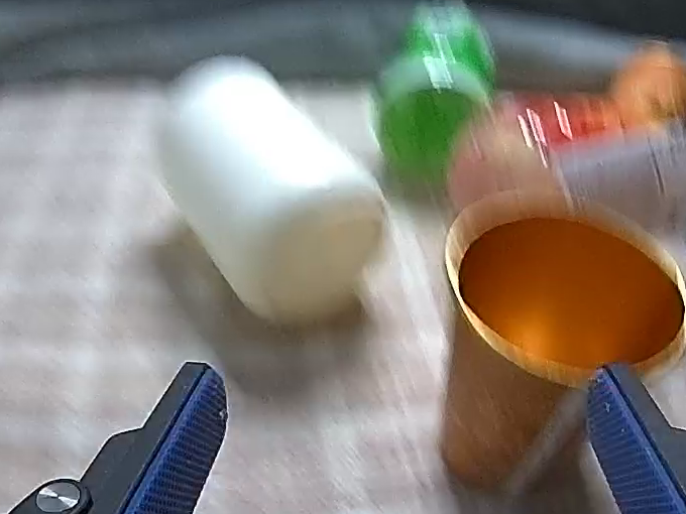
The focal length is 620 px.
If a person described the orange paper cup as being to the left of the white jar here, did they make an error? yes
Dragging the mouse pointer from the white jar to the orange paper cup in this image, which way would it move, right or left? right
